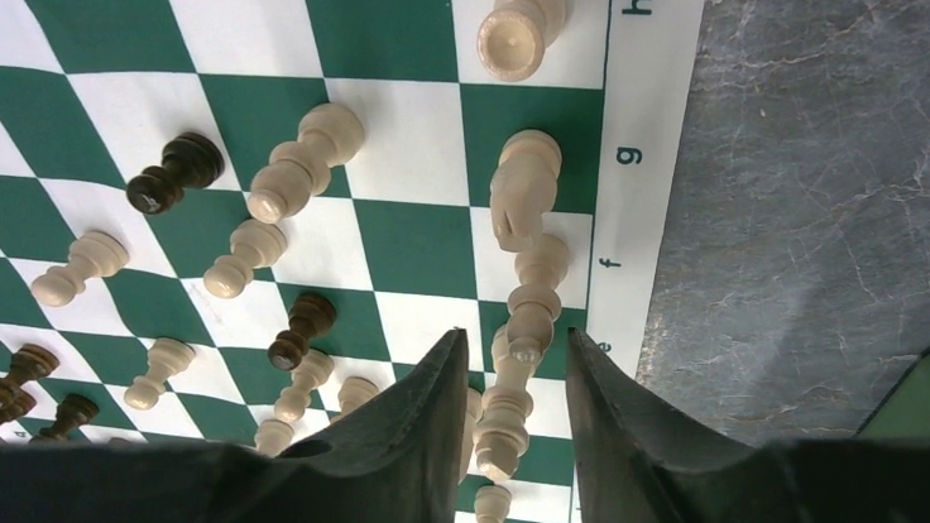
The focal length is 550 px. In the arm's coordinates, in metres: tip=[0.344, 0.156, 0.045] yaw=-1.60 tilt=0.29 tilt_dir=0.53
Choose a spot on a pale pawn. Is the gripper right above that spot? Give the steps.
Pale pawn: pixel (99, 257)
Going straight down, the gripper lands at: (515, 342)
Offset right in the image ~ -0.151 m
Offset up in the image ~ -0.002 m
Image right, in the arm's axes = (cos(yaw), sin(yaw)) = (cos(-1.60), sin(-1.60)) = (-0.029, -1.000)
Image up, in the arm's axes = (-sin(yaw), cos(yaw)) = (1.000, -0.029)
Move = offset right * image right + offset up * image up = -0.151 * (-0.029, -1.000) + (-0.002) * (1.000, -0.029) = (0.002, 0.151) m
Goal = tip + move = (0.344, 0.156) + (0.002, 0.151) = (0.346, 0.307) m
Distance to move = sqrt(0.002**2 + 0.151**2) = 0.151 m
Lined up (within 0.02 m)? 0.151 >= 0.02, so no
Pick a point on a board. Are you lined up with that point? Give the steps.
Board: pixel (140, 58)
Going straight down, the gripper lands at: (515, 342)
Offset right in the image ~ -0.108 m
Offset up in the image ~ 0.064 m
Image right, in the arm's axes = (cos(yaw), sin(yaw)) = (cos(-1.60), sin(-1.60)) = (-0.029, -1.000)
Image up, in the arm's axes = (-sin(yaw), cos(yaw)) = (1.000, -0.029)
Move = offset right * image right + offset up * image up = -0.108 * (-0.029, -1.000) + 0.064 * (1.000, -0.029) = (0.067, 0.106) m
Goal = tip + move = (0.344, 0.156) + (0.067, 0.106) = (0.411, 0.262) m
Distance to move = sqrt(0.067**2 + 0.106**2) = 0.125 m
Lined up (within 0.02 m)? 0.125 >= 0.02, so no
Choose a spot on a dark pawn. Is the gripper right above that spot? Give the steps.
Dark pawn: pixel (192, 162)
Going straight down, the gripper lands at: (515, 342)
Offset right in the image ~ -0.097 m
Offset up in the image ~ 0.037 m
Image right, in the arm's axes = (cos(yaw), sin(yaw)) = (cos(-1.60), sin(-1.60)) = (-0.029, -1.000)
Image up, in the arm's axes = (-sin(yaw), cos(yaw)) = (1.000, -0.029)
Move = offset right * image right + offset up * image up = -0.097 * (-0.029, -1.000) + 0.037 * (1.000, -0.029) = (0.040, 0.096) m
Goal = tip + move = (0.344, 0.156) + (0.040, 0.096) = (0.384, 0.252) m
Distance to move = sqrt(0.040**2 + 0.096**2) = 0.104 m
Lined up (within 0.02 m)? 0.104 >= 0.02, so no
